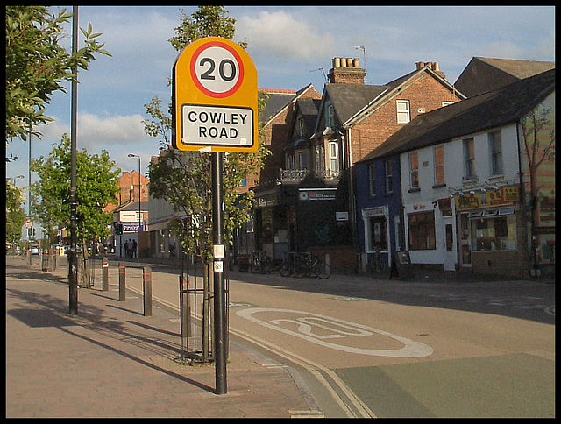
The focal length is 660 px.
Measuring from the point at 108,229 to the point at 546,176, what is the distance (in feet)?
52.7

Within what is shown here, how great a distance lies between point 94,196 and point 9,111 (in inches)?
708

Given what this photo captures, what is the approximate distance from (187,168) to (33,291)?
43.0 ft

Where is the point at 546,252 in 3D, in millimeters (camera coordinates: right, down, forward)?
(9577, 1467, 23859)

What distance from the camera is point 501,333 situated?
444 inches

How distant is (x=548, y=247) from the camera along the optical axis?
2392 cm

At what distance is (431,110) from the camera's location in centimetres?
3669

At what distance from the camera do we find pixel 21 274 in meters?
30.5

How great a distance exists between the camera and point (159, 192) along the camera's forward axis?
33.7ft

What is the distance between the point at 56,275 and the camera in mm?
30156

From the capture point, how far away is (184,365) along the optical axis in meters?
8.59

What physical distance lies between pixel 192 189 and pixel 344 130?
26915mm

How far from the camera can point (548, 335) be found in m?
10.9

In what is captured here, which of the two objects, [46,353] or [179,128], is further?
[46,353]

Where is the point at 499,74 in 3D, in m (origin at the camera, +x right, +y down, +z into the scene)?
(15.33, -9.62, 46.47)

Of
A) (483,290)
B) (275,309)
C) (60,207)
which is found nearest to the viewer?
(275,309)

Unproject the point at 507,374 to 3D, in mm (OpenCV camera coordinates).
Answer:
(2751, 1974, 8047)

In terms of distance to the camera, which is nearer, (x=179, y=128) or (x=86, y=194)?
(x=179, y=128)

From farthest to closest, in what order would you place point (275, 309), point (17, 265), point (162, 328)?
point (17, 265) → point (275, 309) → point (162, 328)

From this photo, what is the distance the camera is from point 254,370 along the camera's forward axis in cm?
841

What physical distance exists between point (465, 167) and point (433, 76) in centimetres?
1244

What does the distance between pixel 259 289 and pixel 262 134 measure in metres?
12.0

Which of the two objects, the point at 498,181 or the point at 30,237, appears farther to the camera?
the point at 30,237
